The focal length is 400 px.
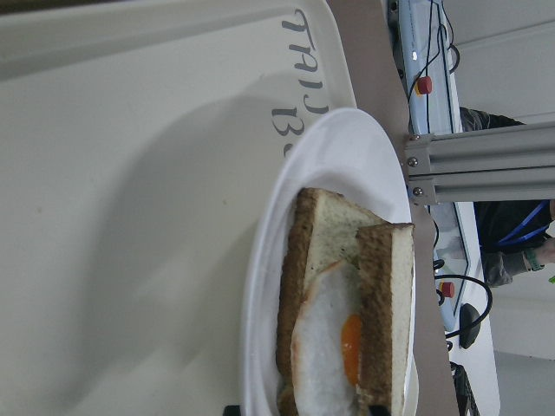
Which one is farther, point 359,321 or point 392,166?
point 392,166

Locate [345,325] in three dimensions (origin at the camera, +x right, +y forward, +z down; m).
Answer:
(0.032, 0.189, 0.054)

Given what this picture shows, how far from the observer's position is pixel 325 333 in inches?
7.26

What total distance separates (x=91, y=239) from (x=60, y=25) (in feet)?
0.240

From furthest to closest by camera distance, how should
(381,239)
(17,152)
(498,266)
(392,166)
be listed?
(498,266) → (392,166) → (381,239) → (17,152)

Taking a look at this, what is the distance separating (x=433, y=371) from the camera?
18.13 inches

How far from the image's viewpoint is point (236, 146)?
205 mm

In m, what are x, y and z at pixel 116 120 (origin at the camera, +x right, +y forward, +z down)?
(-0.061, 0.153, -0.034)

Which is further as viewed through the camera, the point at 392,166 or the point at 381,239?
the point at 392,166

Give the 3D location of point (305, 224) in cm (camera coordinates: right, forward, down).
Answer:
(1.3, 18.9, 0.7)

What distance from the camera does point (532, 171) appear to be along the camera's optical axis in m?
0.382

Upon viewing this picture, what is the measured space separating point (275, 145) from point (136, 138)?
0.090 metres

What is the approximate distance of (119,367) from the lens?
15.2 centimetres

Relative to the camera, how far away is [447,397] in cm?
50.4

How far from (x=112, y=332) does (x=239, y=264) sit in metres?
0.072

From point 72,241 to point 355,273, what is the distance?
0.124 metres

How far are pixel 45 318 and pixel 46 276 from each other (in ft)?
0.046

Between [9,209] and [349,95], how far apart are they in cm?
22.7

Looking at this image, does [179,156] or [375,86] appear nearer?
[179,156]

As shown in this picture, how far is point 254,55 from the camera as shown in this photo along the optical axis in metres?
0.217

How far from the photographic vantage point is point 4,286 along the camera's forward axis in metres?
0.123

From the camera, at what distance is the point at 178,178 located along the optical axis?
176 millimetres

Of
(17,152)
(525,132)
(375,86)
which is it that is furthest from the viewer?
(525,132)
